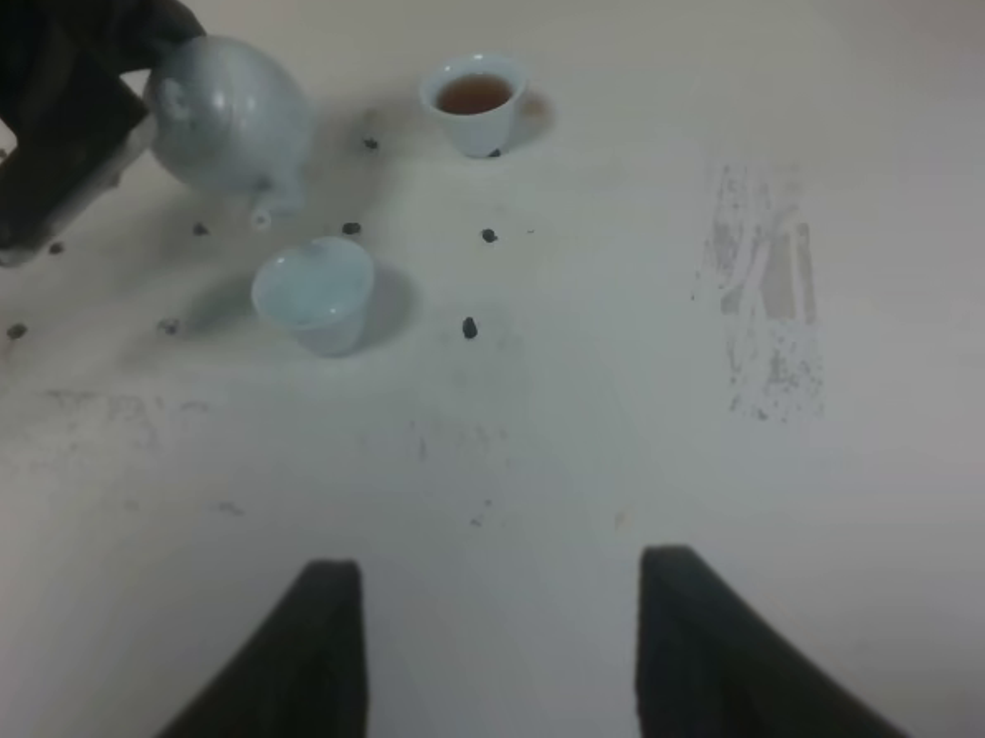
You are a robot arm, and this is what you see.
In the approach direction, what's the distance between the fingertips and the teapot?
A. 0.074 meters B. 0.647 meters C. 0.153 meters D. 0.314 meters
D
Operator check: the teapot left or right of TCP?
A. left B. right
A
